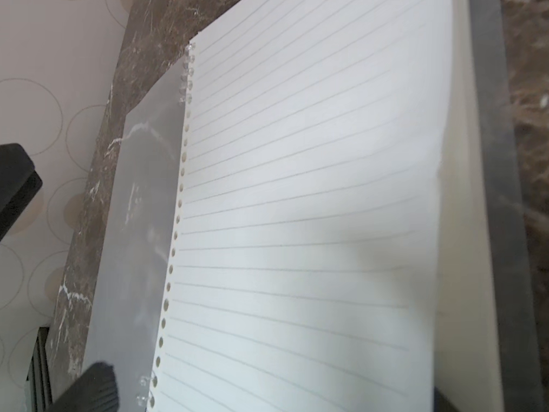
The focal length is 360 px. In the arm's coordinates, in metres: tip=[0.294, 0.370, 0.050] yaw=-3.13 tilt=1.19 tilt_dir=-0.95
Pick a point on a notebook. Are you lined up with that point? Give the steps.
Notebook: pixel (291, 407)
Where the gripper would land if lowered vertically: (346, 373)
Gap right in the image ≈ -0.025 m
Gap up in the image ≈ -0.011 m
Image right, in the arm's axes = (cos(yaw), sin(yaw)) = (cos(-3.13), sin(-3.13)) = (-1.000, -0.012)
Image up, in the arm's axes = (-sin(yaw), cos(yaw)) = (0.012, -1.000)
Move = gap right × image right + gap up × image up = -0.025 × (-1.000, -0.012) + (-0.011) × (0.012, -1.000) = (0.025, 0.011) m
Target = tip + move = (0.294, 0.370) + (0.025, 0.011) = (0.319, 0.381) m
Distance to move = √(0.025² + 0.011²) = 0.027 m
Lined up (within 0.02 m)? 0.027 ≥ 0.02, so no
